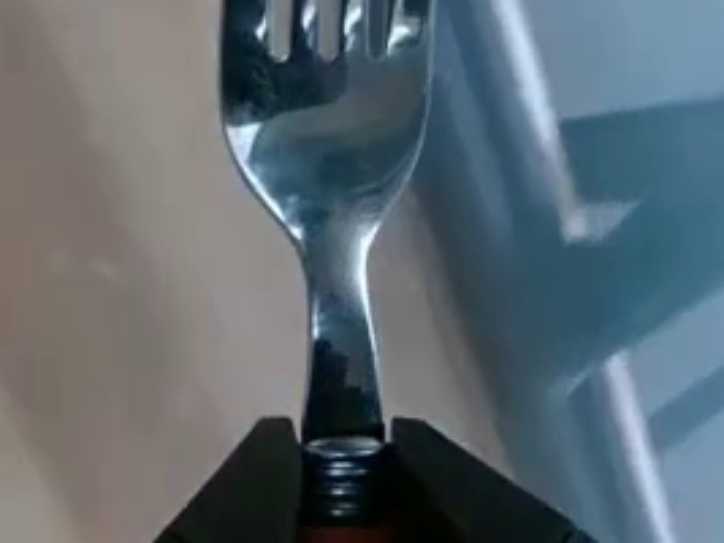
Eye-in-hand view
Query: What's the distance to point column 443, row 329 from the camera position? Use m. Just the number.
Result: 0.190
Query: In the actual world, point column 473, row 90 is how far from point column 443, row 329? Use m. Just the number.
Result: 0.050
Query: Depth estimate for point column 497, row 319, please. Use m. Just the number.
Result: 0.184
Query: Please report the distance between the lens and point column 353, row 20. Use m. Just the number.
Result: 0.106
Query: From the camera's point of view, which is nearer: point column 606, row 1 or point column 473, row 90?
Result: point column 473, row 90
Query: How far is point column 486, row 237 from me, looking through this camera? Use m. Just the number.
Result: 0.179
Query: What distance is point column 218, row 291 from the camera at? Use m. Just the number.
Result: 0.169
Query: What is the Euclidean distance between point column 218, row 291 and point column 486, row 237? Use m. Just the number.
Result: 0.054
